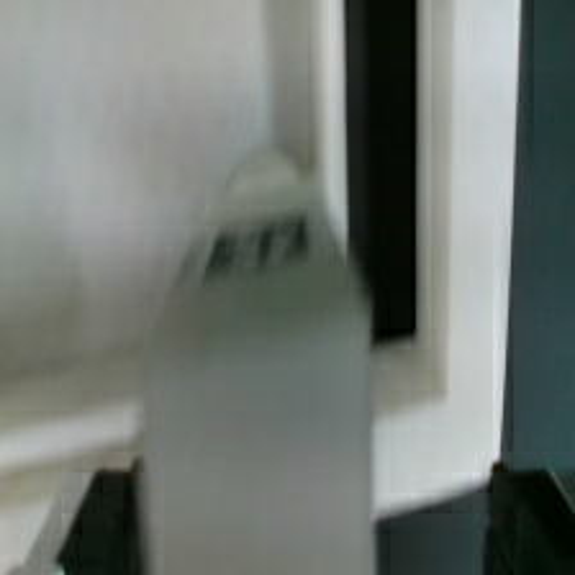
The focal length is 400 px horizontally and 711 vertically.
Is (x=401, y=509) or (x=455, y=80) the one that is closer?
(x=455, y=80)

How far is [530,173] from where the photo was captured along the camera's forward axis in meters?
0.15

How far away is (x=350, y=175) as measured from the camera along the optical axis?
14.9 cm

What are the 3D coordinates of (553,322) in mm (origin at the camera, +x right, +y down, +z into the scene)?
(107, 9, 166)

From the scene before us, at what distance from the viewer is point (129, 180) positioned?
14.1 cm

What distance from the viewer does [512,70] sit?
0.12 metres

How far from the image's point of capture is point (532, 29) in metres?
0.14

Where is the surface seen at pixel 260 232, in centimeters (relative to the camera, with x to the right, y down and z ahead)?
(-0.7, -0.6, 9.0)

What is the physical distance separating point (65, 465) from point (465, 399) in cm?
13.1

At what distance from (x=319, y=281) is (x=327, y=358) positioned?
1.3cm

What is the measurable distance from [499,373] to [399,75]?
0.07 meters

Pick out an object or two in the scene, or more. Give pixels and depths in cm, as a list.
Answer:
- tabletop [103,206]: 14.2 cm

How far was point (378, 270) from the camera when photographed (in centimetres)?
15.6

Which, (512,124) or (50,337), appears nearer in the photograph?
(512,124)

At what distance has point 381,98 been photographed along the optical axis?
0.14 m

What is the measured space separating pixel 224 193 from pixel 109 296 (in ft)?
0.15

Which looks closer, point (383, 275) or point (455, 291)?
point (455, 291)

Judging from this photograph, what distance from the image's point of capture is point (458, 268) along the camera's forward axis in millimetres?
128
